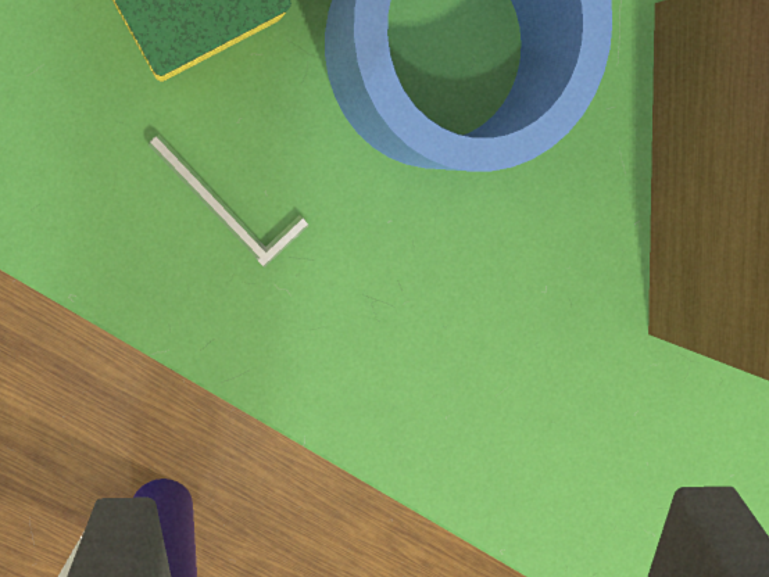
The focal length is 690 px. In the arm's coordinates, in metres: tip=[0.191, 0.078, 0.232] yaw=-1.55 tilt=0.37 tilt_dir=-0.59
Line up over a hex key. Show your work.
Hex key: pixel (224, 210)
Spot straight below the gripper: (246, 271)
Gap right in the image ~ -0.008 m
Gap up in the image ~ 0.027 m
Image right, in the arm's axes = (cos(yaw), sin(yaw)) = (cos(-1.55), sin(-1.55)) = (0.021, -1.000)
Image up, in the arm's axes = (-sin(yaw), cos(yaw)) = (1.000, 0.021)
Move = gap right * image right + gap up * image up = -0.008 * (0.021, -1.000) + 0.027 * (1.000, 0.021) = (0.027, 0.009) m
Goal = tip + move = (0.191, 0.078) + (0.027, 0.009) = (0.218, 0.087) m
Distance to move = sqrt(0.027**2 + 0.009**2) = 0.028 m
Lined up already (within 0.02 m)? 0.028 >= 0.02, so no
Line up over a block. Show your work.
Block: pixel (714, 175)
Spot straight below the gripper: (246, 271)
Gap right in the image ~ 0.196 m
Gap up in the image ~ 0.038 m
Image right, in the arm's axes = (cos(yaw), sin(yaw)) = (cos(-1.55), sin(-1.55)) = (0.021, -1.000)
Image up, in the arm's axes = (-sin(yaw), cos(yaw)) = (1.000, 0.021)
Move = gap right * image right + gap up * image up = 0.196 * (0.021, -1.000) + 0.038 * (1.000, 0.021) = (0.042, -0.195) m
Goal = tip + move = (0.191, 0.078) + (0.042, -0.195) = (0.233, -0.117) m
Distance to move = sqrt(0.042**2 + (-0.195)**2) = 0.199 m
Lined up already (within 0.02 m)? 0.199 >= 0.02, so no
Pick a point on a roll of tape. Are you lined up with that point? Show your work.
Roll of tape: pixel (533, 100)
Spot straight below the gripper: (246, 271)
Gap right in the image ~ 0.116 m
Gap up in the image ~ 0.070 m
Image right, in the arm's axes = (cos(yaw), sin(yaw)) = (cos(-1.55), sin(-1.55)) = (0.021, -1.000)
Image up, in the arm's axes = (-sin(yaw), cos(yaw)) = (1.000, 0.021)
Move = gap right * image right + gap up * image up = 0.116 * (0.021, -1.000) + 0.070 * (1.000, 0.021) = (0.072, -0.115) m
Goal = tip + move = (0.191, 0.078) + (0.072, -0.115) = (0.263, -0.037) m
Distance to move = sqrt(0.072**2 + (-0.115)**2) = 0.136 m
Lined up (within 0.02 m)? 0.136 >= 0.02, so no
